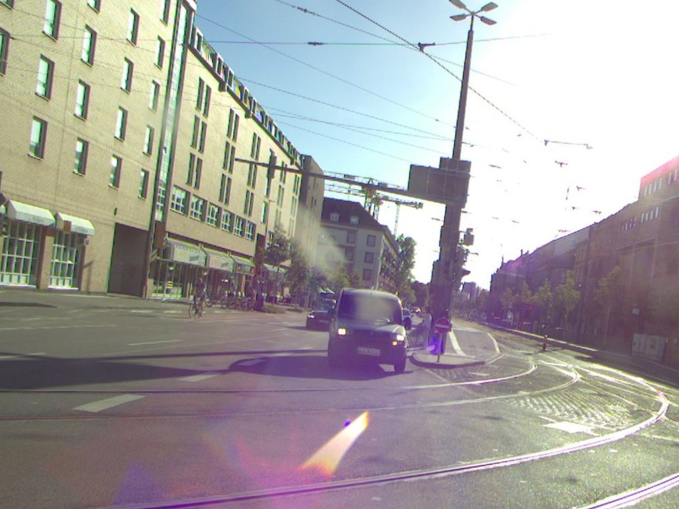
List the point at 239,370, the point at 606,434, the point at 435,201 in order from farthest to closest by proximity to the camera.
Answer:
the point at 435,201 → the point at 239,370 → the point at 606,434

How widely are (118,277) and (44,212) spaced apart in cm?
1306

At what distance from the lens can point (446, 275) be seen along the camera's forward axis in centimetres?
2368

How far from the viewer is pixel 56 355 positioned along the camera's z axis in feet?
39.8

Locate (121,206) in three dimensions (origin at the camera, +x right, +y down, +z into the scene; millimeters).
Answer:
(-12827, -2622, 43274)

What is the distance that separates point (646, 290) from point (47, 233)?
55099 millimetres

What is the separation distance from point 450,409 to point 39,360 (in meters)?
6.48

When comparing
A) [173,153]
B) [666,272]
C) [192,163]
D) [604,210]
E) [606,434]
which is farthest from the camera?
[666,272]

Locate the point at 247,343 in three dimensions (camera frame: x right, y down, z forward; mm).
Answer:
(-2539, 2478, 19613)

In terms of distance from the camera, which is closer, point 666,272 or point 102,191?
point 102,191

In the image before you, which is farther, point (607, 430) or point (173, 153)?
point (173, 153)

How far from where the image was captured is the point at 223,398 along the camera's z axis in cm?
901

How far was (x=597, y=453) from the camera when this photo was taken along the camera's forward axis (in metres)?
7.72

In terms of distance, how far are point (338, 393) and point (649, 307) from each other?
208 ft

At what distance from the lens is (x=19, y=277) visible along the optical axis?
34411 millimetres

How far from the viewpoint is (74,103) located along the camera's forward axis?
37285mm

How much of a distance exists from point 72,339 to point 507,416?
981 centimetres

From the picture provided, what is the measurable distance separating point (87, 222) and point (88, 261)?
2212 mm

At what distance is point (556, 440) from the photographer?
8331mm

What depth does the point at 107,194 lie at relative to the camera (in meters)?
41.4

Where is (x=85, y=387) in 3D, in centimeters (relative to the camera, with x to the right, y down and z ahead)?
(-316, 166, 896)

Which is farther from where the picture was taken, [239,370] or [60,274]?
[60,274]

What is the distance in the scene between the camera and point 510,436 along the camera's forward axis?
817 centimetres
